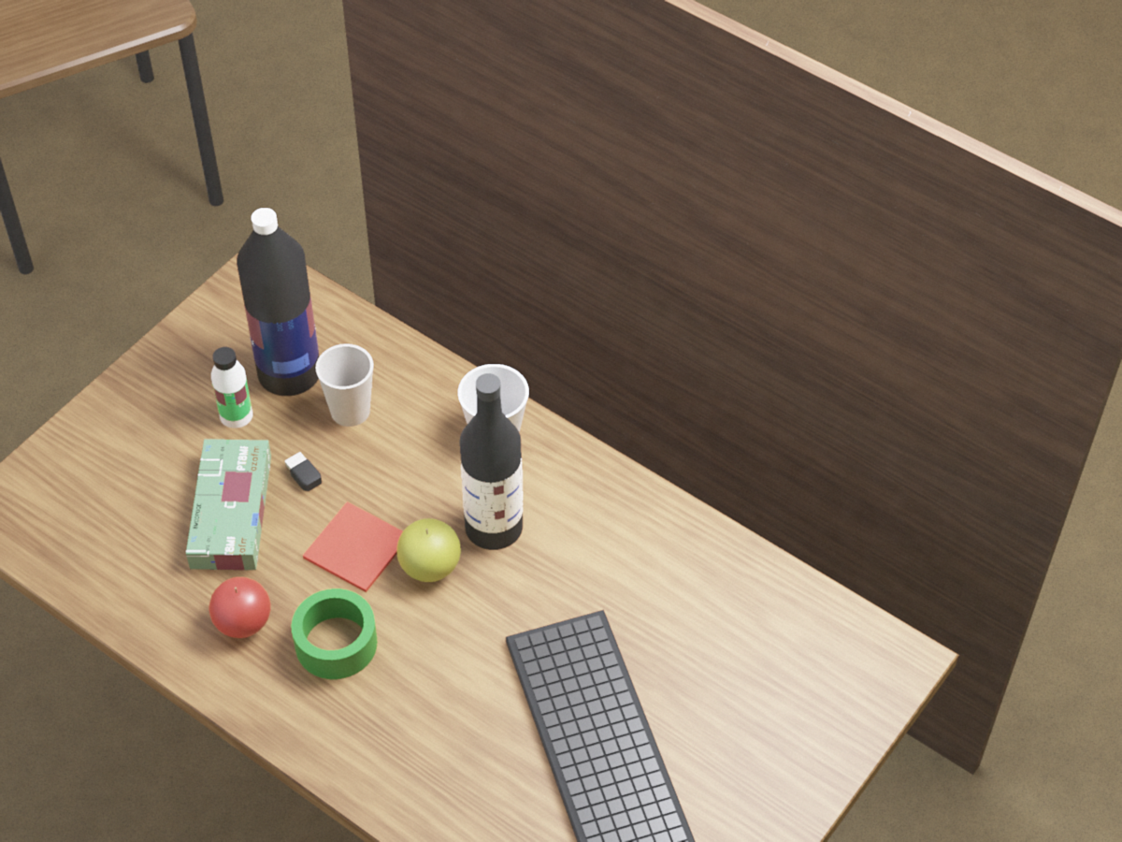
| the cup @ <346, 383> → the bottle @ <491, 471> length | 1 ft |
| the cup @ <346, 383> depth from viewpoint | 9 ft |
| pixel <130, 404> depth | 9 ft |
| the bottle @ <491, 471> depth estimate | 8 ft |
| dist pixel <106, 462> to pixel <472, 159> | 2 ft |
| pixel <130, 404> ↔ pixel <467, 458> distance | 2 ft |
